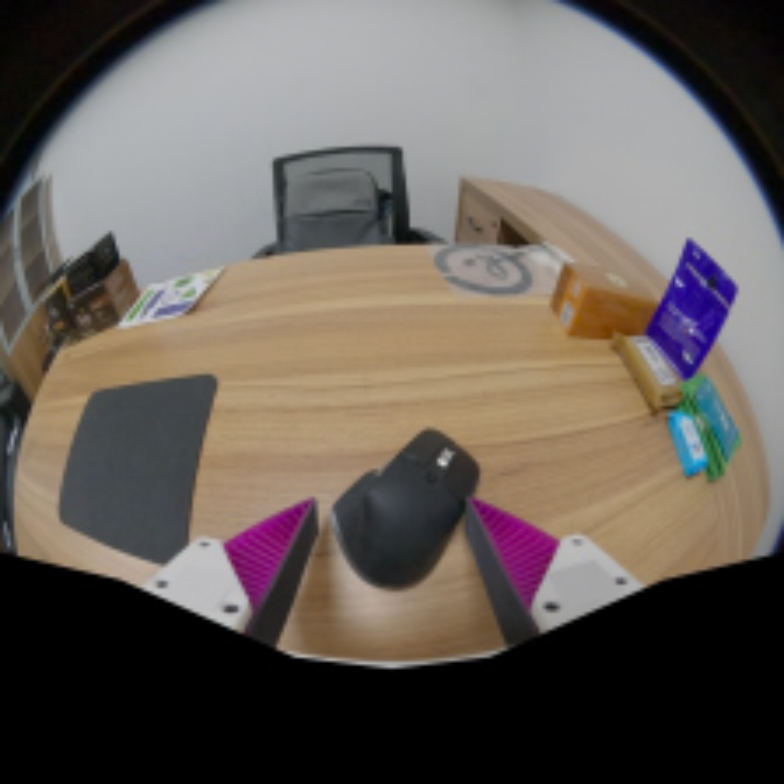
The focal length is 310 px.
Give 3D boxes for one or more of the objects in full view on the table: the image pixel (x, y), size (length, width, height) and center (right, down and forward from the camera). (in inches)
- black computer mouse: [397, 523]; [4.2, 2.9, 1.9]; [0.4, 3.0, 7.5] in

